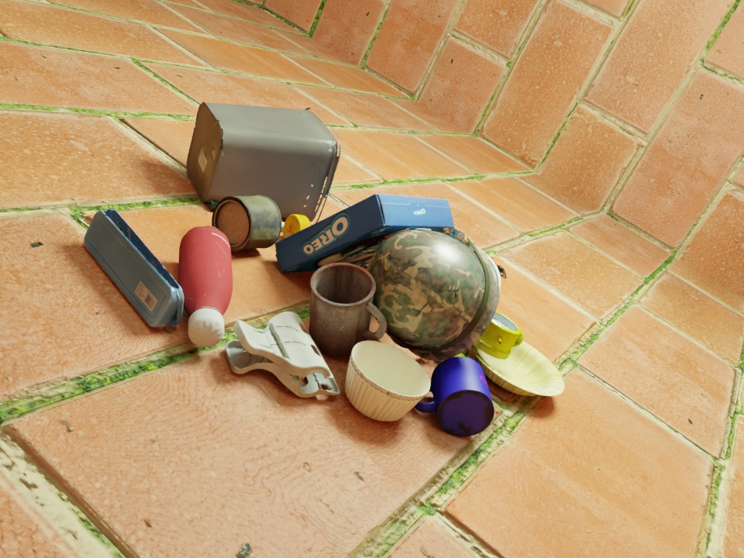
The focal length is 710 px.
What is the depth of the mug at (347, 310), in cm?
100.4
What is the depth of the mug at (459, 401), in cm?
100.4
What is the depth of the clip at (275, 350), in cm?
92.2
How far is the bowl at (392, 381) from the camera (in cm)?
95.2
